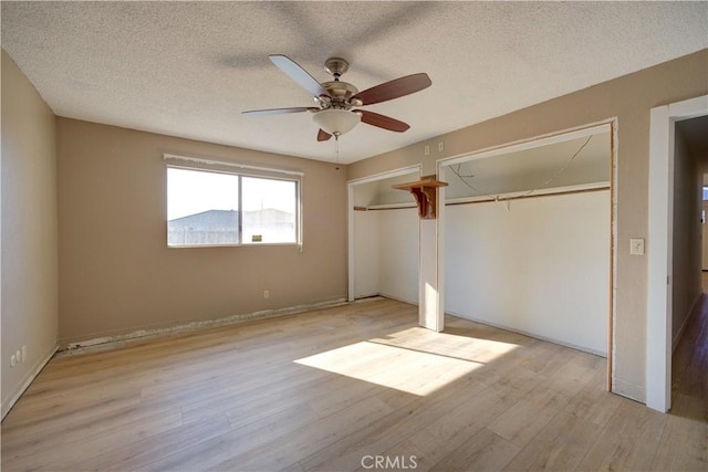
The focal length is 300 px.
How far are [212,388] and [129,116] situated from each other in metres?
2.84

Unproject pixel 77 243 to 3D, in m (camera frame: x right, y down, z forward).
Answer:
(-2.98, 0.08, 3.22)

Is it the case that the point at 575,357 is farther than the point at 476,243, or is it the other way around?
the point at 476,243

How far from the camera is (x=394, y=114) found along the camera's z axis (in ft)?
9.99

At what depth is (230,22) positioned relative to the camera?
1714 mm

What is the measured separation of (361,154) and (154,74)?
2901 millimetres

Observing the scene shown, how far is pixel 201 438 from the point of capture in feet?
6.01

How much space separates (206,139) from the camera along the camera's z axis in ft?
12.7

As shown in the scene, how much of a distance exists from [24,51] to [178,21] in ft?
4.01

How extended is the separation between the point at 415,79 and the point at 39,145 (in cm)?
329

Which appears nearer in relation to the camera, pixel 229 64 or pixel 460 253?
pixel 229 64

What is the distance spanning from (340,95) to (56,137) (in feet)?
10.5

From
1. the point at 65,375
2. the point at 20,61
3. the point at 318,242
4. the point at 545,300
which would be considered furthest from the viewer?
the point at 318,242

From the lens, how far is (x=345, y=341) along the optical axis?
3.43 m

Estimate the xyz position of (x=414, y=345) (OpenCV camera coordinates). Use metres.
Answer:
(0.66, 1.20, 3.28)

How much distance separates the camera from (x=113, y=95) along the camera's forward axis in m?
2.63

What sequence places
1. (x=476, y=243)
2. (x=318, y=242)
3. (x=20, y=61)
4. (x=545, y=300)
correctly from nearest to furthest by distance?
1. (x=20, y=61)
2. (x=545, y=300)
3. (x=476, y=243)
4. (x=318, y=242)

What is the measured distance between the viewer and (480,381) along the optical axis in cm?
249

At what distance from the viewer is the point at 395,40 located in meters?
1.88

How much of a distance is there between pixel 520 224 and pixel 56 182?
5.23 metres

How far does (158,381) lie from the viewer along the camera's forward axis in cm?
252

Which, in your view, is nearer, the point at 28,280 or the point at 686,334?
the point at 28,280

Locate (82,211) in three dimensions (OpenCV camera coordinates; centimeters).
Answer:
(-295, -26, 324)
